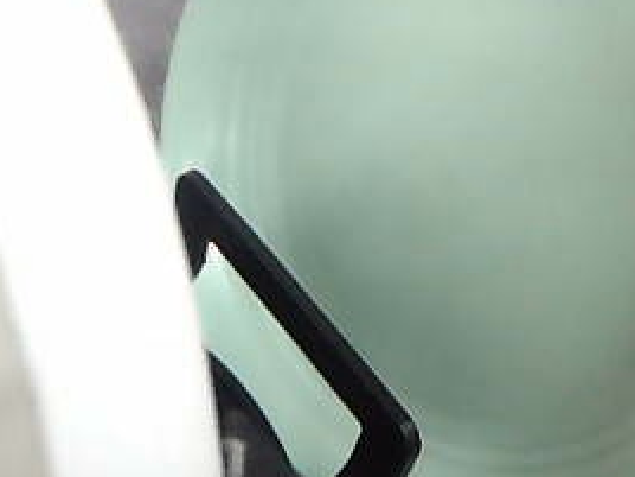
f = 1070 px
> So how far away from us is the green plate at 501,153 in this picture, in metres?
Maybe 0.305 metres.
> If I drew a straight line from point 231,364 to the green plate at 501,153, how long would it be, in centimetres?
roughly 10.8 centimetres
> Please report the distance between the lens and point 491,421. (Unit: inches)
Roughly 12.2 inches from the viewpoint.
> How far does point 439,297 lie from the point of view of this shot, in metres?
It's 0.321 metres away.
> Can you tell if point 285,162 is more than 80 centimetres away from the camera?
no
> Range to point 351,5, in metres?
Its depth is about 0.329 metres.
